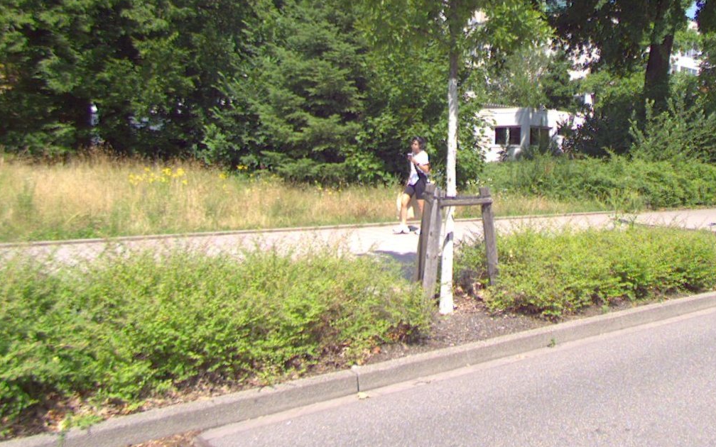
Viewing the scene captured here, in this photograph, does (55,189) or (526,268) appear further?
(55,189)

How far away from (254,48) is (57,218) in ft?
38.5

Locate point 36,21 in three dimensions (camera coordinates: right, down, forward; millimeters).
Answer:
(-8930, -5444, 20131)

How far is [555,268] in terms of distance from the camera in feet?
23.2

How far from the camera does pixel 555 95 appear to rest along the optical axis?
189 feet

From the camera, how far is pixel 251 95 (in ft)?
67.2

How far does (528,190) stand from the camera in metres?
18.6

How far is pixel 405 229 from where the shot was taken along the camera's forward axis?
12.0m

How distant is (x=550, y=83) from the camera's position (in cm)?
5714

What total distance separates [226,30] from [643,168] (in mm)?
13261

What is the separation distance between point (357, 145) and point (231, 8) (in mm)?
7923

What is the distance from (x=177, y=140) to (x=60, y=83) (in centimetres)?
462

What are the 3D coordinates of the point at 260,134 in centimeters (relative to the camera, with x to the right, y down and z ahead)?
(-285, -255, 2094)

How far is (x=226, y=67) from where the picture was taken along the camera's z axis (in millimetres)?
22264

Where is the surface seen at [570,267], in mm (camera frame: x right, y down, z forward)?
(1995, 402, 6521)

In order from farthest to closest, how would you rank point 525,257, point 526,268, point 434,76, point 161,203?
point 434,76 → point 161,203 → point 525,257 → point 526,268

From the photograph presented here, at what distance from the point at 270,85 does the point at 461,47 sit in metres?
11.7

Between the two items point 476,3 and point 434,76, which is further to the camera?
point 434,76

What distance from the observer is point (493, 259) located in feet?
23.9

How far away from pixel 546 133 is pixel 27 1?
2665 centimetres

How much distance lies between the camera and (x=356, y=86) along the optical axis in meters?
18.4

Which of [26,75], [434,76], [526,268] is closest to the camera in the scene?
[526,268]

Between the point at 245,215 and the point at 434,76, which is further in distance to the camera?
the point at 434,76
